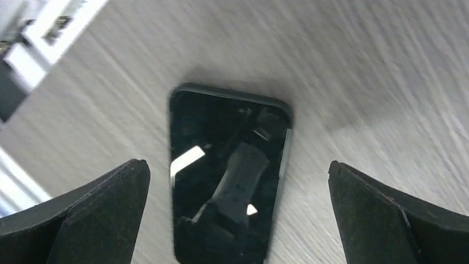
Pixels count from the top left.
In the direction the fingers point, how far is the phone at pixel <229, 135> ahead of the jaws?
About 3.2 cm.
